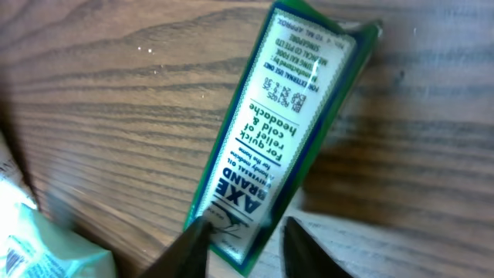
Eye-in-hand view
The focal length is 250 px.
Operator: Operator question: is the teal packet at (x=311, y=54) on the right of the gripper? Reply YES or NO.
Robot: YES
